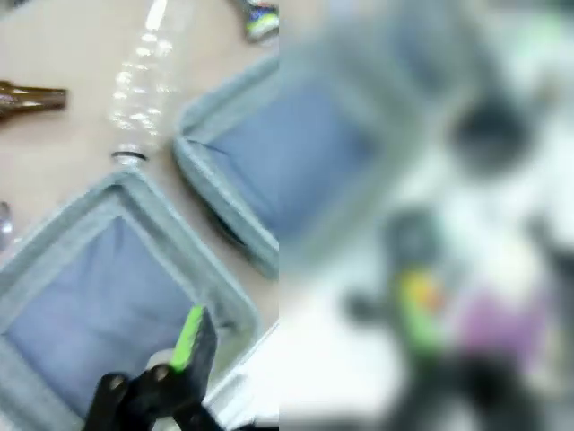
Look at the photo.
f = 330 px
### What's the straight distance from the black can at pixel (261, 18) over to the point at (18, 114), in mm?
About 363 millimeters.

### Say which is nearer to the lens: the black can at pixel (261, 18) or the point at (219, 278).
That would be the point at (219, 278).

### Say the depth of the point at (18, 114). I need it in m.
Looks like 0.276 meters.

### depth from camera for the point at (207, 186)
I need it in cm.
About 31.1 centimeters from the camera.

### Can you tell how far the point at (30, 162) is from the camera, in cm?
28.6 centimeters from the camera.

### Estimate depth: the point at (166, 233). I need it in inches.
I'd say 12.4 inches.

